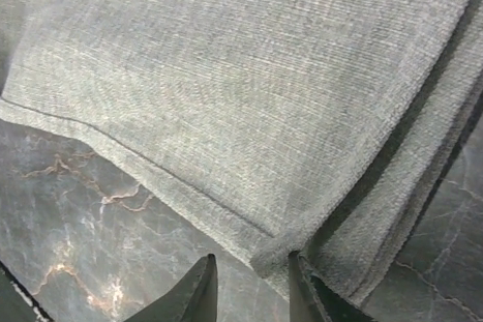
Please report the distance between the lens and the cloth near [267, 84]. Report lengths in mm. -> 151 millimetres.
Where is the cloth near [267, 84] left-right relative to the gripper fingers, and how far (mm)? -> 5 millimetres to the right.
